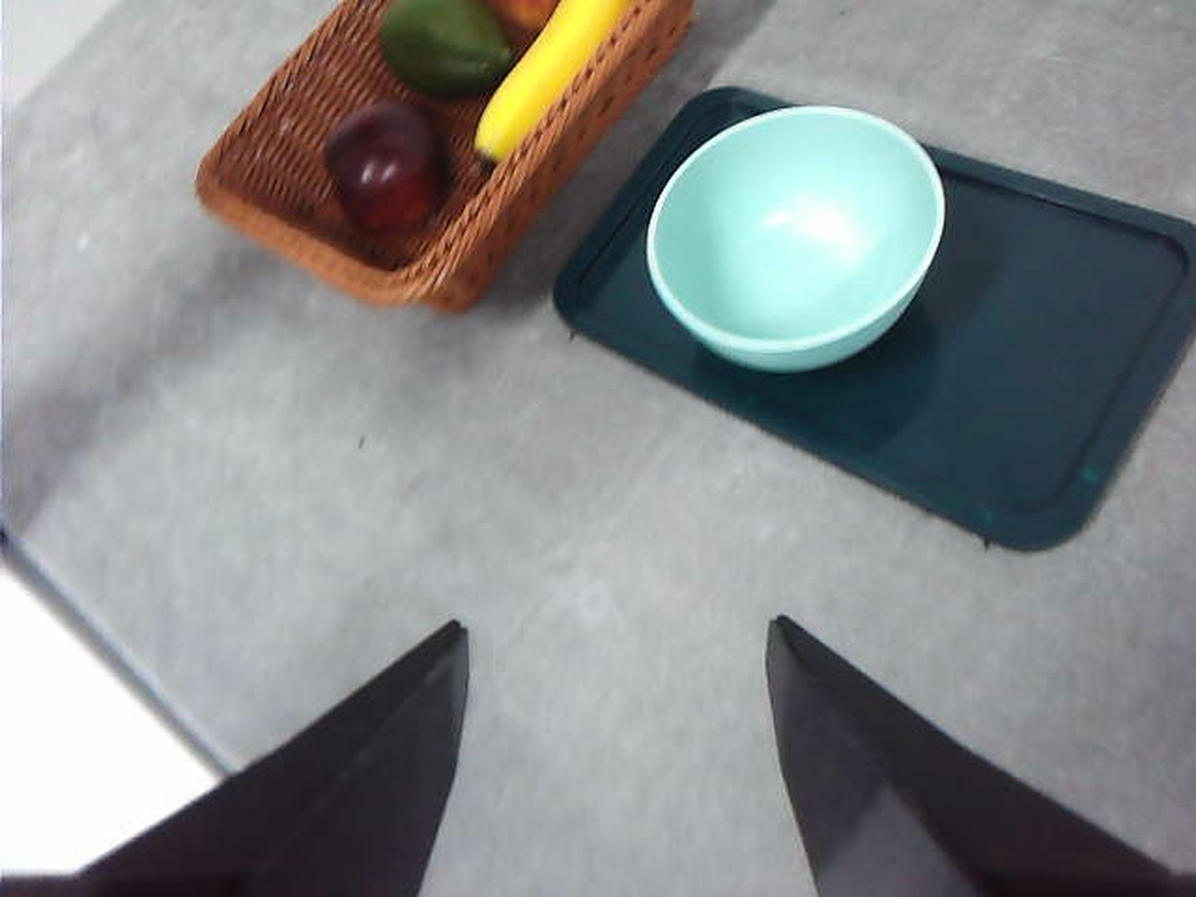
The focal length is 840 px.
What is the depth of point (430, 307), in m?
0.464
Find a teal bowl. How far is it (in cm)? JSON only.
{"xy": [795, 234], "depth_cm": 40.1}
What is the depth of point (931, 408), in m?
0.358
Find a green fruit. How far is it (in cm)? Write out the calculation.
Position in the image: (445, 47)
Edge pixels: (382, 49), (511, 49)
Size in pixels = 511 - 382 = 129 px
Physical size ≈ 7.4 cm
Distance = focal length * physical size / size in pixels = 840 * 7.4 / 129 = 48.2 cm
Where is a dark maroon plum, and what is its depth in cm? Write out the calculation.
Position in the image: (384, 150)
Edge pixels: (366, 109), (408, 229)
Size in pixels = sqrt((408 - 366)^2 + (229 - 109)^2) = 127 px
Physical size ≈ 6.5 cm
Distance = focal length * physical size / size in pixels = 840 * 6.5 / 127 = 43.0 cm
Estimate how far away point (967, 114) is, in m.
0.417
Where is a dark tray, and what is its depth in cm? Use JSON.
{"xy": [995, 410], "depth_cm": 35.0}
